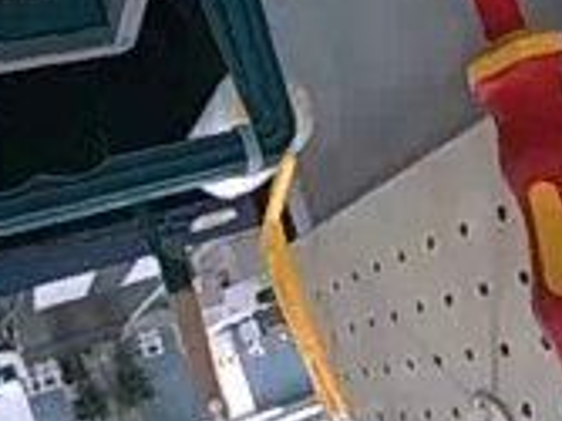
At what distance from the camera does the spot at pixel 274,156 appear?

237 mm

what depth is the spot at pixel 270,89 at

239 mm

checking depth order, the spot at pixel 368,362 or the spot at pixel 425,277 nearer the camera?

The spot at pixel 425,277

